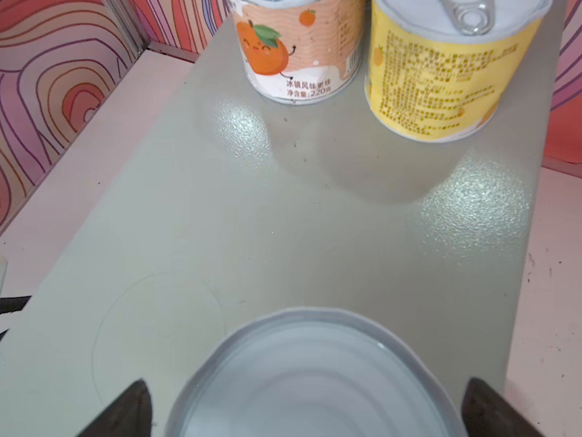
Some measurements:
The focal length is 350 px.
Need depth of the yellow-label can seen at x=453, y=53 from the camera.
0.135 metres
Tell me which of the point at x=216, y=95 and the orange-label can seen at x=296, y=25 sits nearer to the lens.
The orange-label can seen at x=296, y=25
How far away does the point at x=414, y=40 sit from the point where this was shot?
0.139 metres
depth of the point at x=127, y=22
0.743 metres
how far is the orange-label can seen at x=296, y=25 from the yellow-label can seen at x=453, y=53 in real life
0.070 metres
From where this photo was taken, how far away is the point at x=41, y=17?
0.611 metres
What's the distance from my viewpoint to the point at x=162, y=178?
0.195 metres
How far is the point at x=162, y=178 to the point at x=88, y=308?
0.070 metres
